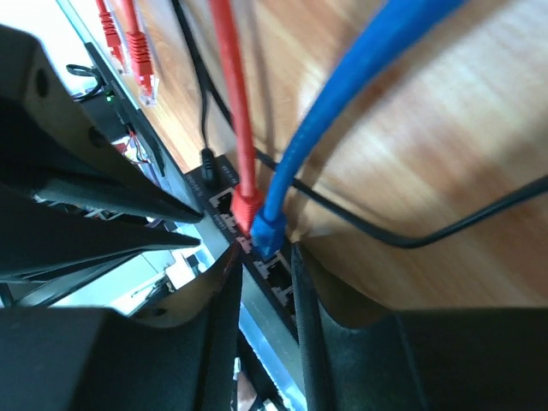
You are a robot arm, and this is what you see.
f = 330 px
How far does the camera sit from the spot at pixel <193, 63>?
142 mm

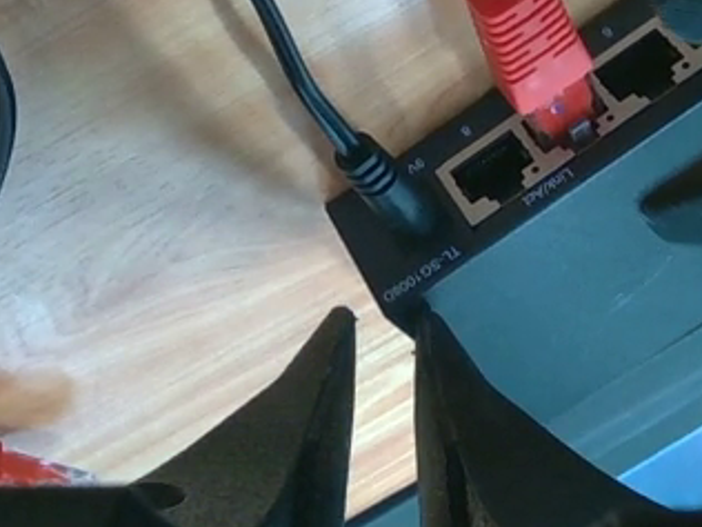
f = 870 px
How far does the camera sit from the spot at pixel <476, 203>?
142 mm

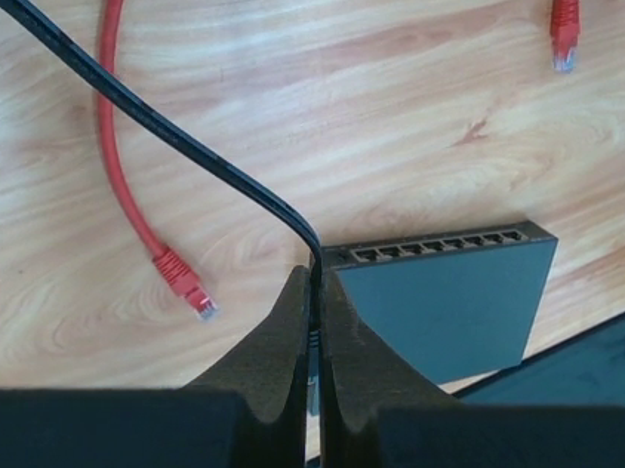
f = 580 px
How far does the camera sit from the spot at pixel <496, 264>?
346 mm

